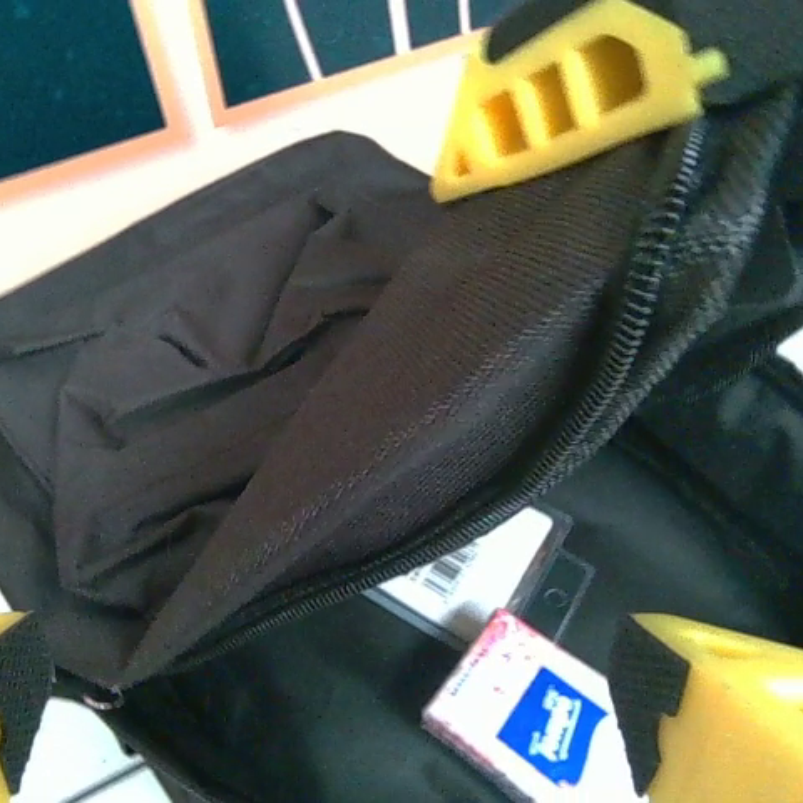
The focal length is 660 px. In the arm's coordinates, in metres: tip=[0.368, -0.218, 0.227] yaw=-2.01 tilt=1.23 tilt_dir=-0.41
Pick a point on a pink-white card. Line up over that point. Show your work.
Pink-white card: pixel (522, 711)
Spot straight below the gripper: below the image
Offset right in the image ≈ 0.058 m
Offset up in the image ≈ 0.046 m
Image right, in the arm's axes = (cos(yaw), sin(yaw)) = (cos(-2.01), sin(-2.01)) = (-0.425, -0.905)
Image up, in the arm's axes = (-sin(yaw), cos(yaw)) = (0.905, -0.425)
Move = offset right * image right + offset up * image up = 0.058 * (-0.425, -0.905) + 0.046 * (0.905, -0.425) = (0.017, -0.072) m
Goal = tip + move = (0.368, -0.218) + (0.017, -0.072) = (0.385, -0.290) m
Distance to move = sqrt(0.017^2 + (-0.072)^2) = 0.074 m
Already lined up (within 0.02 m)? 0.074 >= 0.02, so no
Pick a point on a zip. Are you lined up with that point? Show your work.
Zip: pixel (631, 335)
Spot straight below the gripper: below the image
Offset right in the image ≈ 0.046 m
Offset up in the image ≈ 0.033 m
Image right, in the arm's axes = (cos(yaw), sin(yaw)) = (cos(-2.01), sin(-2.01)) = (-0.425, -0.905)
Image up, in the arm's axes = (-sin(yaw), cos(yaw)) = (0.905, -0.425)
Move = offset right * image right + offset up * image up = 0.046 * (-0.425, -0.905) + 0.033 * (0.905, -0.425) = (0.010, -0.056) m
Goal = tip + move = (0.368, -0.218) + (0.010, -0.056) = (0.378, -0.274) m
Distance to move = sqrt(0.010^2 + (-0.056)^2) = 0.057 m
Lined up (within 0.02 m)? 0.057 >= 0.02, so no
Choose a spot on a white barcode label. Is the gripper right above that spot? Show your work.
White barcode label: pixel (464, 569)
Spot straight below the gripper: below the image
Offset right in the image ≈ 0.049 m
Offset up in the image ≈ 0.119 m
Image right, in the arm's axes = (cos(yaw), sin(yaw)) = (cos(-2.01), sin(-2.01)) = (-0.425, -0.905)
Image up, in the arm's axes = (-sin(yaw), cos(yaw)) = (0.905, -0.425)
Move = offset right * image right + offset up * image up = 0.049 * (-0.425, -0.905) + 0.119 * (0.905, -0.425) = (0.087, -0.095) m
Goal = tip + move = (0.368, -0.218) + (0.087, -0.095) = (0.455, -0.313) m
Distance to move = sqrt(0.087^2 + (-0.095)^2) = 0.129 m
Lined up (within 0.02 m)? 0.129 >= 0.02, so no
